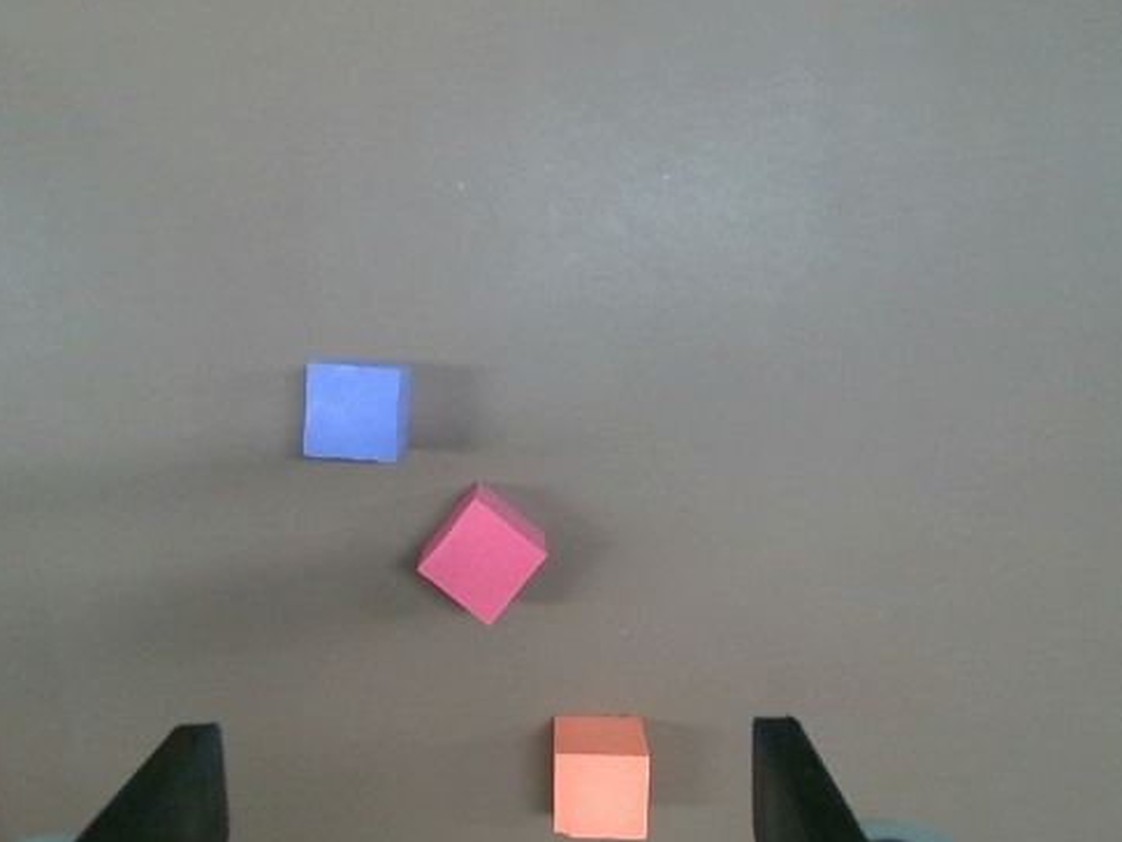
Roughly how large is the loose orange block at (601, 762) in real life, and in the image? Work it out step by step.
Real span ≈ 7.9 cm
Edge pixels: (601, 715), (601, 838)
Apparent span = 838 - 715 = 123 px
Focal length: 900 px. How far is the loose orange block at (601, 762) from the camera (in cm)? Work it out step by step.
Distance = focal length * real span / apparent span = 900 * 7.9 / 123 = 57.8 cm
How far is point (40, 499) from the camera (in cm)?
61.3
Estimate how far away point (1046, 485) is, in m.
0.626
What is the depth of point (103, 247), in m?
0.595
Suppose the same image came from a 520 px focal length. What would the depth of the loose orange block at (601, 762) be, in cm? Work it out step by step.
Distance = focal length * real span / apparent span = 520 * 7.9 / 123 = 33.4 cm
